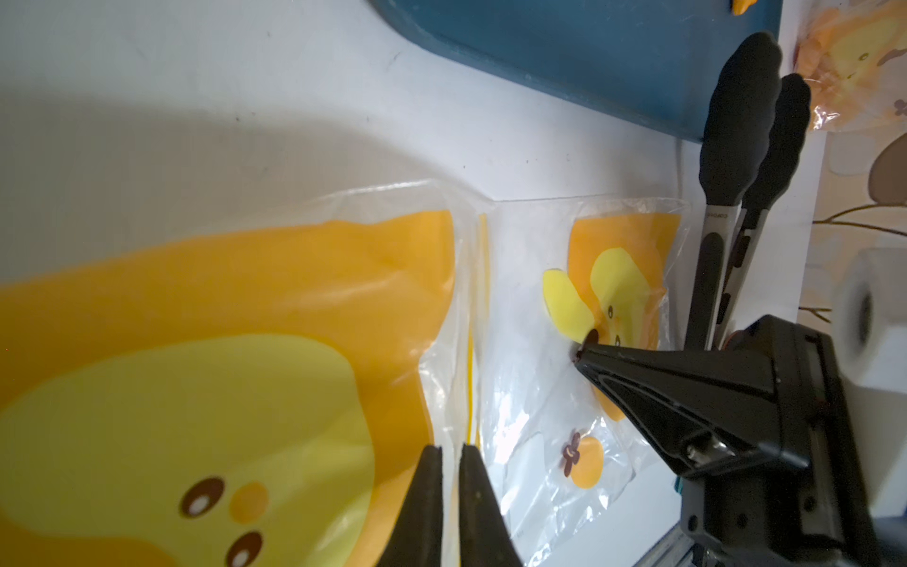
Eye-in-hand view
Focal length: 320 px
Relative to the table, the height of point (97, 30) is 0 cm.
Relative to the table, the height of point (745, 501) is 7 cm.
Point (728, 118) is 3 cm above the table.
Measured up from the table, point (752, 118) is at 4 cm.
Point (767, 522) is 8 cm above the table.
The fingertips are 3 cm off the table.
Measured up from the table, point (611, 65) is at 0 cm.
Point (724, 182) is 3 cm above the table.
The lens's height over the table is 10 cm.
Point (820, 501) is 9 cm above the table.
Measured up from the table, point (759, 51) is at 4 cm.
